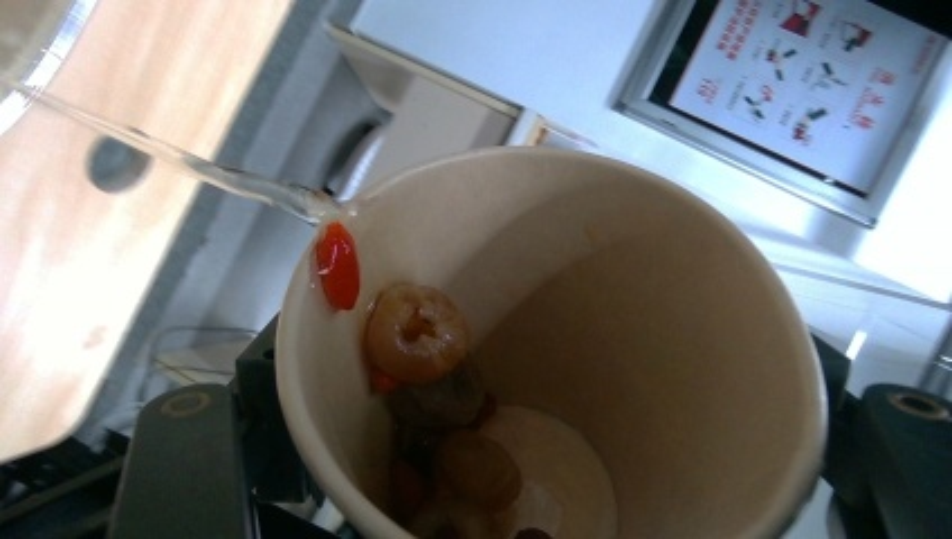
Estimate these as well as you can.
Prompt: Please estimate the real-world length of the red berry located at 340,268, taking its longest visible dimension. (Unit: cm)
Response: 1.4 centimetres

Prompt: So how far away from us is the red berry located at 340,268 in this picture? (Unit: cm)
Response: 8.1 centimetres

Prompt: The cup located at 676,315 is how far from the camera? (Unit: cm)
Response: 9.5 centimetres

